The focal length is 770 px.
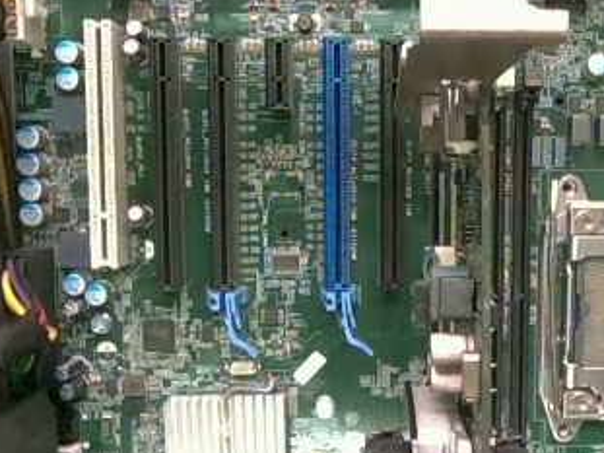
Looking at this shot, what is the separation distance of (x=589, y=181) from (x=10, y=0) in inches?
8.16

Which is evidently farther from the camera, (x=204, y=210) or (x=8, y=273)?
(x=204, y=210)

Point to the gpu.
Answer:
(443, 329)

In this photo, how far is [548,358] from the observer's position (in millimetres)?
280

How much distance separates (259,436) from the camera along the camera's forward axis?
284 mm

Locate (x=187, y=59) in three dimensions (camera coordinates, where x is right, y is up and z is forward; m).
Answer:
(-0.040, 0.060, 0.281)

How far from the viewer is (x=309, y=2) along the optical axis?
27.8 cm

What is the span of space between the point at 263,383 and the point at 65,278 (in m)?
0.081

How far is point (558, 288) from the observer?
0.278 m

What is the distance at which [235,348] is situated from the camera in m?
0.287

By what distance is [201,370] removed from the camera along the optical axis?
28.9 cm

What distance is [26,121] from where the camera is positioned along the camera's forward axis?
0.939 ft

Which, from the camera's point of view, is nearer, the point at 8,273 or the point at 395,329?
the point at 8,273

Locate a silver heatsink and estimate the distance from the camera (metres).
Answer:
(226,450), 0.286 metres

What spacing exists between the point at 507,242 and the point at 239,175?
0.101 meters

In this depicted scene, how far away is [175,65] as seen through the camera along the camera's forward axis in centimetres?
28.1

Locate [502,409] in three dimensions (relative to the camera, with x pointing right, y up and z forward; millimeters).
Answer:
(76, -69, 281)

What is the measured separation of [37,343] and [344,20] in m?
0.149
